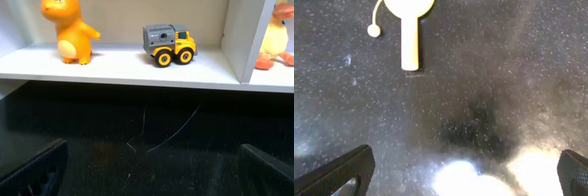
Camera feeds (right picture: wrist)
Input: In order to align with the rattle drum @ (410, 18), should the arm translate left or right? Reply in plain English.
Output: Looks like left.
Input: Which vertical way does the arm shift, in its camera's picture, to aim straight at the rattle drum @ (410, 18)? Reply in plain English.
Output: Up, in the image.
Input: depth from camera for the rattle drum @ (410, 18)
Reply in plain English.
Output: I'd estimate 18.4 centimetres.
